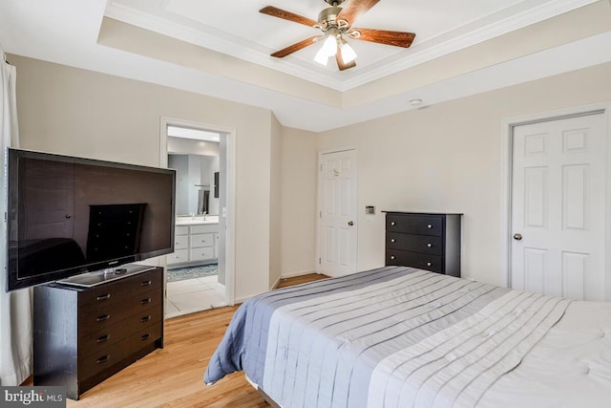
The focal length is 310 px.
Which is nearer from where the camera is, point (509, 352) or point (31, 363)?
point (509, 352)

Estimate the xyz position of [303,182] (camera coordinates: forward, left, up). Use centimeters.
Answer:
(498, 4, 36)

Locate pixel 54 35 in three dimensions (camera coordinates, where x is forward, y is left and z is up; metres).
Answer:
(2.19, 1.79, 1.20)

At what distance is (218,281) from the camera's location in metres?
4.63

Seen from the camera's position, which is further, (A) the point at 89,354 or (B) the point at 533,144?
(B) the point at 533,144

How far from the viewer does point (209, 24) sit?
2.57m

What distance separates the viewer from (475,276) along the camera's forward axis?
129 inches

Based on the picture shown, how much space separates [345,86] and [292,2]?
1623 mm

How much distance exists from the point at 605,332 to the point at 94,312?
114 inches

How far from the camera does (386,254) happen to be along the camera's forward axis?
12.2 ft

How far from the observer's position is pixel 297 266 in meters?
4.94

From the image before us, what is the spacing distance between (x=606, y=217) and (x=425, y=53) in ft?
6.90

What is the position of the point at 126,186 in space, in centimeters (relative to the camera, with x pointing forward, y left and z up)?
(244, 142, 14)

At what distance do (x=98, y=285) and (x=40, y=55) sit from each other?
1.94m

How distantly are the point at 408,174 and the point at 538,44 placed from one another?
6.03 feet

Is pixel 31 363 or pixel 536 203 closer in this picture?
pixel 31 363

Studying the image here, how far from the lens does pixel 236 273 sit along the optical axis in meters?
3.64

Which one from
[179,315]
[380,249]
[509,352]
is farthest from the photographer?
[380,249]

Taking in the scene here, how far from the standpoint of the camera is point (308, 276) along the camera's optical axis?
495 cm

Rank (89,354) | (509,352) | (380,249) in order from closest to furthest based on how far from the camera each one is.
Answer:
(509,352), (89,354), (380,249)

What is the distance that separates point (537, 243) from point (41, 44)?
178 inches

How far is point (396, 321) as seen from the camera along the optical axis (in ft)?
4.99

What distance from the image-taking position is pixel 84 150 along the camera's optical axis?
2.73 meters
